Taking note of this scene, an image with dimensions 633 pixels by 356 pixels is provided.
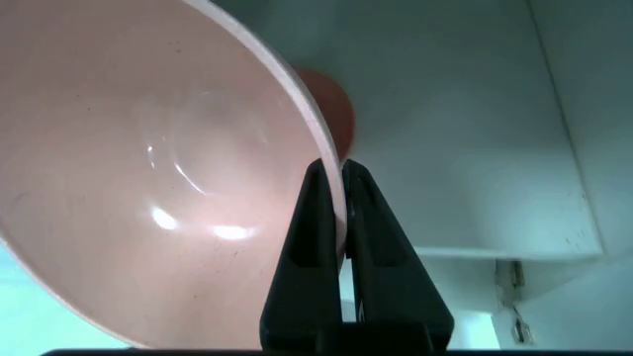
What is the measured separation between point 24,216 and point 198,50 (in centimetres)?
10.2

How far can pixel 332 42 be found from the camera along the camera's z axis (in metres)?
0.336

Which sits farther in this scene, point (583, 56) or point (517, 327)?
point (517, 327)

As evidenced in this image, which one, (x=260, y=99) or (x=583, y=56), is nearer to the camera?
(x=260, y=99)

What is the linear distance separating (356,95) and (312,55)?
76 millimetres

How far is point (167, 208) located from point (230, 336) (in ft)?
0.240

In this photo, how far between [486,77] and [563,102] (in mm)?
58

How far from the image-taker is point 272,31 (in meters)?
0.369

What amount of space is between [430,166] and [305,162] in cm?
14.6

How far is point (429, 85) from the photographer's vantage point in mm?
278

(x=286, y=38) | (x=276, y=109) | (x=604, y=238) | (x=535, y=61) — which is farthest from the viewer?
(x=286, y=38)

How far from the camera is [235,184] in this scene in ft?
0.532

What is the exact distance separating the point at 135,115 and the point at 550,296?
329mm

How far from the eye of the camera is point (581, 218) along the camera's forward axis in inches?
8.04

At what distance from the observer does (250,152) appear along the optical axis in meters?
0.154

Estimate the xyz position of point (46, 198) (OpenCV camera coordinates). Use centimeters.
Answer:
(-11.8, 0.8, 14.1)

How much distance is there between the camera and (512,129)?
0.241 meters

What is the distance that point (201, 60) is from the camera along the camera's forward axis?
13.1 cm

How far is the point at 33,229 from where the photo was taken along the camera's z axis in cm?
13.7

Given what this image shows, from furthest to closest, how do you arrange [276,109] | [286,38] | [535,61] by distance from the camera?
[286,38], [535,61], [276,109]

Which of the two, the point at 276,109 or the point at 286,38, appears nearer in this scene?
the point at 276,109

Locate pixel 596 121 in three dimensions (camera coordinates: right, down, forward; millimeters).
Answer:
(173, -36, 195)

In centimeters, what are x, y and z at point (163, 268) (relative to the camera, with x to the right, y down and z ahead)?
(-7.6, 4.5, 16.2)
